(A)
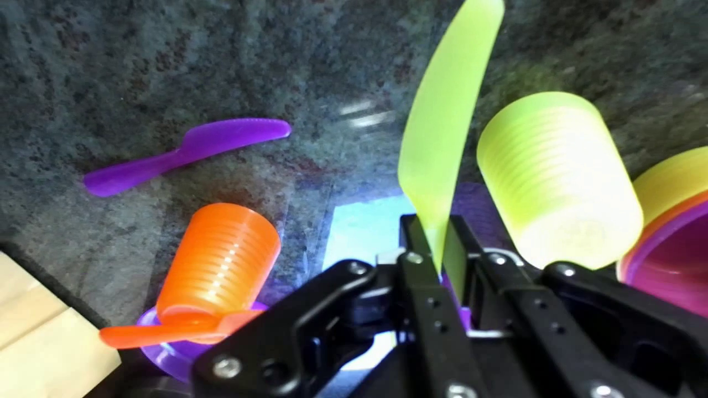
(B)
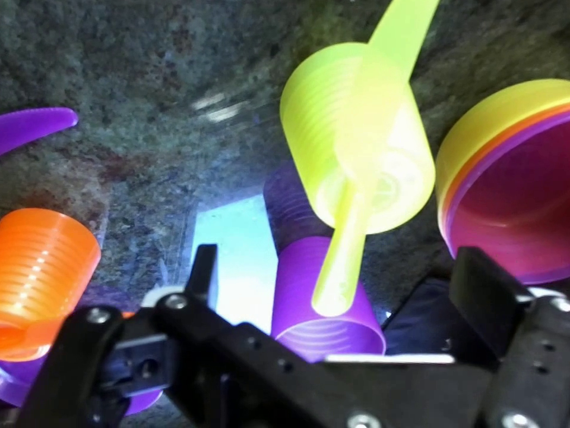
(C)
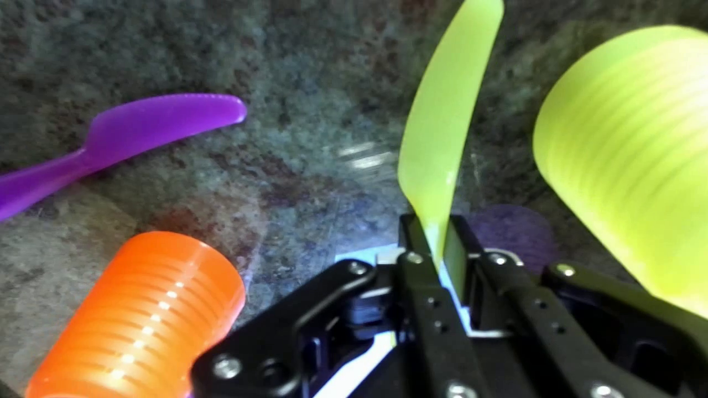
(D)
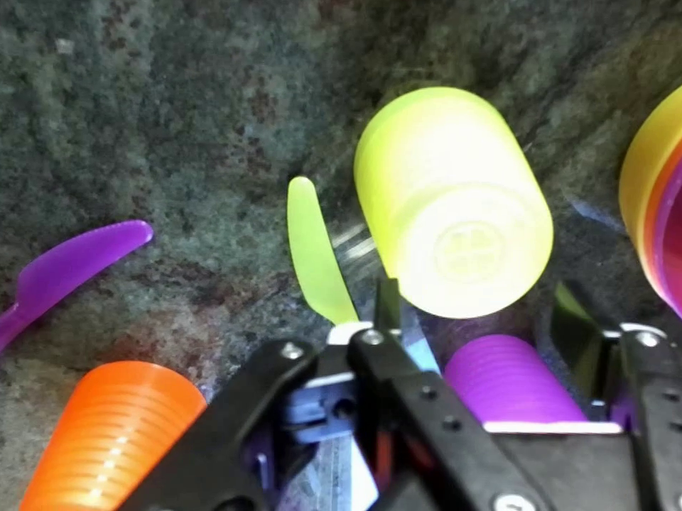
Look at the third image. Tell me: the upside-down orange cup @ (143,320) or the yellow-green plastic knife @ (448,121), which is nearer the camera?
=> The yellow-green plastic knife
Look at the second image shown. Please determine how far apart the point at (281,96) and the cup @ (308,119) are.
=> 2.0 inches
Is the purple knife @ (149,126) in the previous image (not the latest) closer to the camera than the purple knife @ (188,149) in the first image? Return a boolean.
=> True
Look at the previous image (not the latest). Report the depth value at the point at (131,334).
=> 6.9 inches
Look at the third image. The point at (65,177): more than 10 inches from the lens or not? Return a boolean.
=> False
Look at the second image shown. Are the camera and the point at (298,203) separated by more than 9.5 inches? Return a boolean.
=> True
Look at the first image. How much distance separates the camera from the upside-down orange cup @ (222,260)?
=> 11.1 inches
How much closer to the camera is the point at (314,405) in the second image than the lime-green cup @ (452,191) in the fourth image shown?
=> 3.4 inches
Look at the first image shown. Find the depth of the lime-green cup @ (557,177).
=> 7.6 inches
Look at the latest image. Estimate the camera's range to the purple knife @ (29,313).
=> 11.0 inches
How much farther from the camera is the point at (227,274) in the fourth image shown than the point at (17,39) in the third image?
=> 4.0 inches
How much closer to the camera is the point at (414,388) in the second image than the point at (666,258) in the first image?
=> 7.8 inches
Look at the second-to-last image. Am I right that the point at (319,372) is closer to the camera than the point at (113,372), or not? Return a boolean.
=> True
